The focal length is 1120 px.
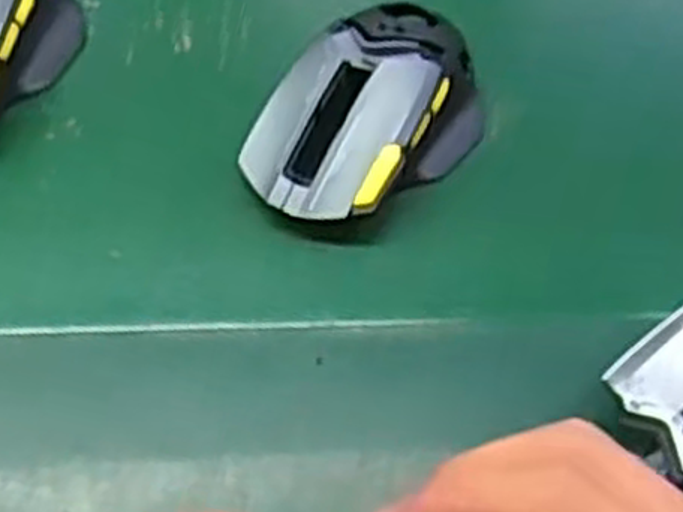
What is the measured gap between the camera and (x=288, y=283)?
436 millimetres

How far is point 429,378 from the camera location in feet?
1.308

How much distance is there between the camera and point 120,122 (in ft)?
1.536

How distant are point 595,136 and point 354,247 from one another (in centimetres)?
10.9

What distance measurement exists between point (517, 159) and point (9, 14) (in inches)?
8.26

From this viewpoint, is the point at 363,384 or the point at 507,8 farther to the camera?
the point at 507,8

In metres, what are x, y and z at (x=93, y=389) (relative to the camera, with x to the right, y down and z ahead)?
(-0.088, 0.048, 0.400)

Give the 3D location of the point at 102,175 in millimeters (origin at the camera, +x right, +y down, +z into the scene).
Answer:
(-96, -32, 455)

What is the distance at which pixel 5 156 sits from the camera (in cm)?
45.8

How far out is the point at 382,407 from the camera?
0.394 metres

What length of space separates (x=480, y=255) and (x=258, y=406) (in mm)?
106

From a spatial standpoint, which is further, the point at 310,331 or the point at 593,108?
the point at 593,108

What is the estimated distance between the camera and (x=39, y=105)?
467 mm

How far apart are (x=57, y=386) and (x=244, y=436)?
70 mm

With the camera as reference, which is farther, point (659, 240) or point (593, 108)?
point (593, 108)

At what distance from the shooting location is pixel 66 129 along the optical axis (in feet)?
1.523

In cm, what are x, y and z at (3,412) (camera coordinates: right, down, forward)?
(-11.9, 5.5, 39.4)

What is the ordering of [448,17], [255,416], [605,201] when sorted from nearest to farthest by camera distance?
[255,416]
[605,201]
[448,17]

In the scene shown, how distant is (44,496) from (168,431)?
47 mm

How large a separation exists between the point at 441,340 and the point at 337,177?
7.3cm

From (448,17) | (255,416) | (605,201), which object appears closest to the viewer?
(255,416)

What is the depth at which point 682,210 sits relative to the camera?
1.403 ft

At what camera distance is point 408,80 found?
0.432 meters
